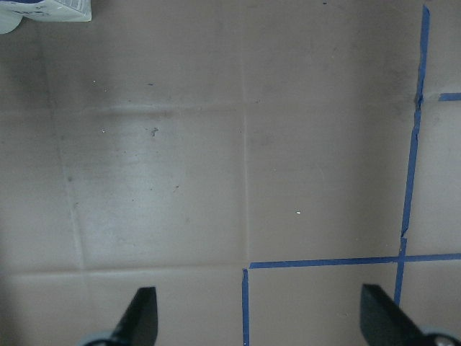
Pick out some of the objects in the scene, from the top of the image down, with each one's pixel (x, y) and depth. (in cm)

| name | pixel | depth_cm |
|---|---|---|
| blue tape | [418, 258] | 50.4 |
| blue tape | [381, 259] | 50.4 |
| blue tape | [401, 260] | 50.5 |
| blue tape | [245, 281] | 51.2 |

